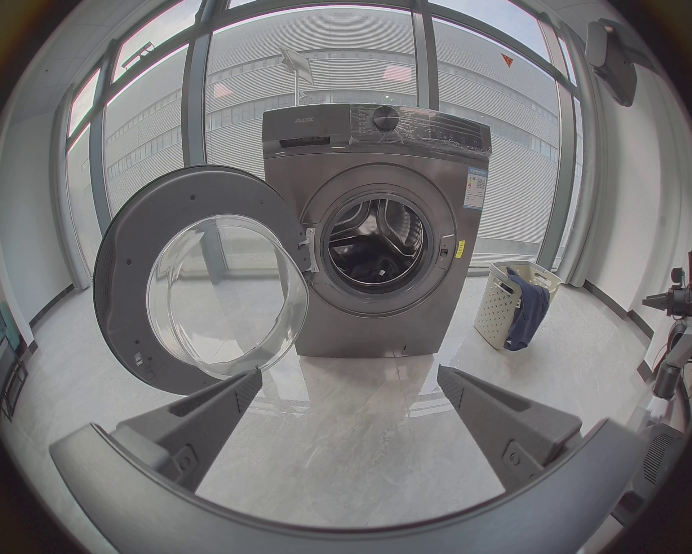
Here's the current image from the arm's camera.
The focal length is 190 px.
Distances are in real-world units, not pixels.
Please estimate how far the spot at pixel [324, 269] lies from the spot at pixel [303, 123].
38.1 centimetres
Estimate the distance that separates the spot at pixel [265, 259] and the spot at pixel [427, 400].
67.6 centimetres
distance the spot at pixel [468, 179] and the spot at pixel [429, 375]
68.2 centimetres
